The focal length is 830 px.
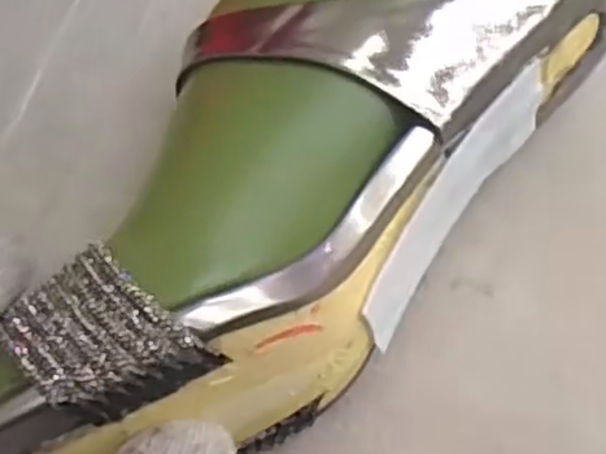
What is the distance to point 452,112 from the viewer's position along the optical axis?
218 mm

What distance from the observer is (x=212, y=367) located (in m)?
0.185

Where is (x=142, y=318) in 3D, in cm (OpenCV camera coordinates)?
(-3.4, 2.0, 17.4)

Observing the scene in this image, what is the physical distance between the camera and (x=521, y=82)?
0.231 metres

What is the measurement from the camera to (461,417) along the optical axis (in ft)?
0.825

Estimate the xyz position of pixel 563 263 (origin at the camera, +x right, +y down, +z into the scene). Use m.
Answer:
(0.083, 0.013, 0.263)

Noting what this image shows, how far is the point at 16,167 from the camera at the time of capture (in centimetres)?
27.3

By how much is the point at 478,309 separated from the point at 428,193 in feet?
0.183

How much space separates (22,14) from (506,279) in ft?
0.612

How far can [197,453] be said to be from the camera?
0.184 meters

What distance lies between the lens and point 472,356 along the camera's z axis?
0.843ft

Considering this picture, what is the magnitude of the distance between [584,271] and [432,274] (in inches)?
1.89

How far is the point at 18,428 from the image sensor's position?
0.574 ft

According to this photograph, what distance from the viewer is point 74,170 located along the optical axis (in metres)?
0.275

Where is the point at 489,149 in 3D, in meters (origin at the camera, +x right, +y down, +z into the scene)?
(0.053, -0.021, 0.238)
